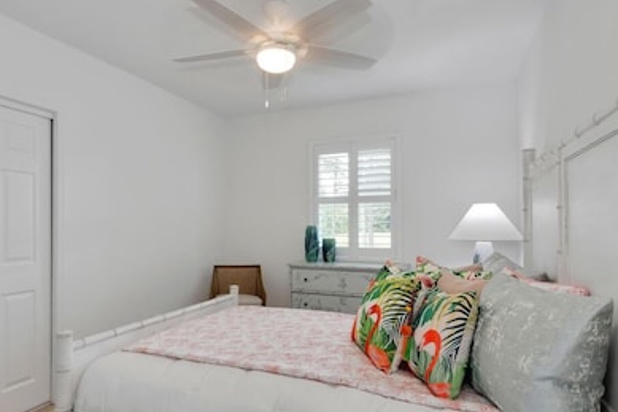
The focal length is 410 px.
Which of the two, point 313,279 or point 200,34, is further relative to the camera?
point 313,279

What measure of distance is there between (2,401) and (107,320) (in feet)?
2.76

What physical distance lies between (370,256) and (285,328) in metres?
2.02

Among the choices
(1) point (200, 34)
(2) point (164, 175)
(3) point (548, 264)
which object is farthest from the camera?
(2) point (164, 175)

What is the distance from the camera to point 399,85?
3854mm

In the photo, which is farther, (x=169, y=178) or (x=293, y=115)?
(x=293, y=115)

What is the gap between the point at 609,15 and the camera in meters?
1.56

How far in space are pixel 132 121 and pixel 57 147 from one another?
2.54ft

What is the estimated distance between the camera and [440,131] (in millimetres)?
3999

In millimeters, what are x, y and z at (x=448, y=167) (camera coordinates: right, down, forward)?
(1267, -343, 3966)

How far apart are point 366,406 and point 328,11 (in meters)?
1.70

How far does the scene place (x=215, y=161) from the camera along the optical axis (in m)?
4.57

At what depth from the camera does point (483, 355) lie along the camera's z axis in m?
1.45

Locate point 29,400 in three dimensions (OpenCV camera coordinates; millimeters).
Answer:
(-1865, 1288, 2546)

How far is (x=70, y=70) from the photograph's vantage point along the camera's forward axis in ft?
9.38

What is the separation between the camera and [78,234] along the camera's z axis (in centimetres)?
288

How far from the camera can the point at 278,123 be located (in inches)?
181

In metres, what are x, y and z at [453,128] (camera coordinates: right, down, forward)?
(1.30, -0.71, 3.97)

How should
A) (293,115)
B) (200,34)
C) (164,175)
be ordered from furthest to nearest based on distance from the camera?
(293,115)
(164,175)
(200,34)

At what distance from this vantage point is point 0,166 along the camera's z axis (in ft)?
7.99

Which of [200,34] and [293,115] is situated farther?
[293,115]

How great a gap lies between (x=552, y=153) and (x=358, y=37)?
4.63ft

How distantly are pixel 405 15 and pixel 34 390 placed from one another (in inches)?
134
